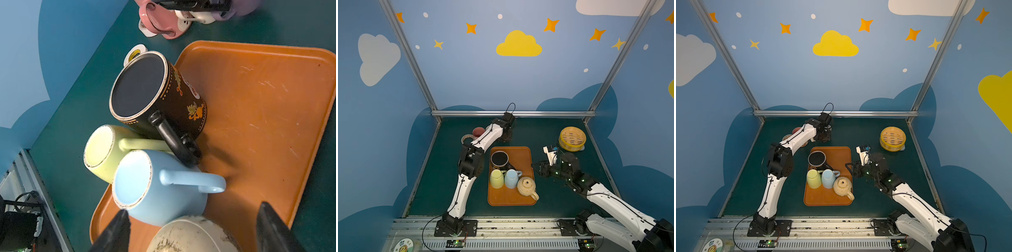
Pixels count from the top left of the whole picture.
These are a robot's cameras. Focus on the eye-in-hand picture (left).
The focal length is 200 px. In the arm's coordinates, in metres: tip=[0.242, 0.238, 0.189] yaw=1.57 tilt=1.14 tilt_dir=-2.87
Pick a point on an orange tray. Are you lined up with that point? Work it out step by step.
Orange tray: at (281, 100)
Going straight down, the gripper lands at: (263, 241)
Gap right in the picture ≈ 0.059 m
Gap up in the picture ≈ 0.152 m
Picture right, in the arm's axes = (cos(yaw), sin(yaw)) = (cos(1.57), sin(1.57)) = (0.001, 1.000)
Picture up, in the arm's axes = (-sin(yaw), cos(yaw)) = (-1.000, 0.001)
Move = gap right × picture right + gap up × picture up = 0.059 × (0.001, 1.000) + 0.152 × (-1.000, 0.001) = (-0.152, 0.059) m
Goal = tip + move = (0.242, 0.238) + (-0.152, 0.059) = (0.090, 0.297) m
Distance to move = √((-0.152)² + 0.059²) = 0.163 m
Lined up (within 0.02 m)? 0.163 ≥ 0.02, so no
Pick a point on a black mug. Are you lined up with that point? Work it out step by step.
Black mug: at (142, 87)
Going straight down, the gripper lands at: (263, 241)
Gap right in the picture ≈ -0.096 m
Gap up in the picture ≈ 0.160 m
Picture right, in the arm's axes = (cos(yaw), sin(yaw)) = (cos(1.57), sin(1.57)) = (0.001, 1.000)
Picture up, in the arm's axes = (-sin(yaw), cos(yaw)) = (-1.000, 0.001)
Move = gap right × picture right + gap up × picture up = -0.096 × (0.001, 1.000) + 0.160 × (-1.000, 0.001) = (-0.160, -0.096) m
Goal = tip + move = (0.242, 0.238) + (-0.160, -0.096) = (0.082, 0.142) m
Distance to move = √((-0.160)² + (-0.096)²) = 0.187 m
Lined up (within 0.02 m)? 0.187 ≥ 0.02, so no
